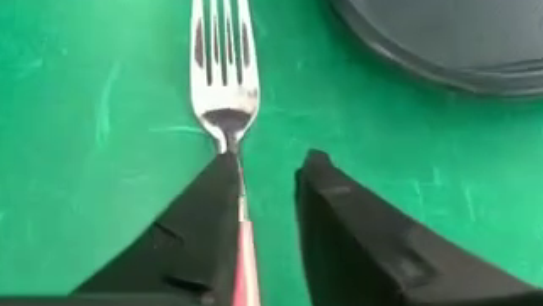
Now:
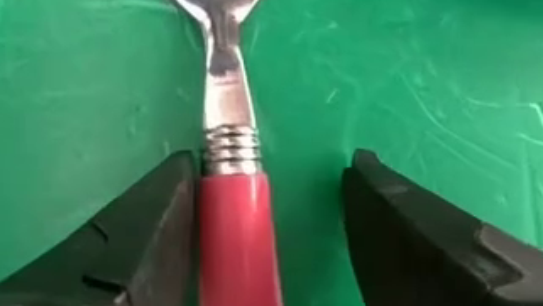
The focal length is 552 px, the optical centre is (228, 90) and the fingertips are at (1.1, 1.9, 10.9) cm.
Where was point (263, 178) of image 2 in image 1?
[251, 226]
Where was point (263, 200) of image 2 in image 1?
[249, 241]
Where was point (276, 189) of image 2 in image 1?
[257, 239]
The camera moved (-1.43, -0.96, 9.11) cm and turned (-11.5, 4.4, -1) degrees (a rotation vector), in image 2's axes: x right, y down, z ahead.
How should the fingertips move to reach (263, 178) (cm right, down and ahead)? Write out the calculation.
Match in image 1: (251, 226)
Lens distortion: small
Without the rotation = (251, 226) rotated by (11.5, -4.4, 1) degrees = (207, 113)
Shift in y = 113 − 178 = -65 px
Pixels from centre = 113 − 90 = 23 px
Depth = (focal length × move down − pixels from centre × move ahead) / shift = (552 × (-0.96) − 23 × 9.11) / (-65) = (-529.92 − 209.53) / (-65) = -739.45 / (-65) = 11.4 cm
Right of the camera = (x − centre x) × depth / focal length = (263 − 228) × 11.4 / 552 = 0.7 cm
Down from the camera = (y − centre y) × depth / focal length = (178 − 90) × 11.4 / 552 = 1.8 cm
From the fingertips = (right, down, depth) − fingertips = (0.7, 1.8, 11.4) − (1.1, 1.9, 10.9) = (-0.4, -0.1, 0.5) cm
Between the fingers? yes
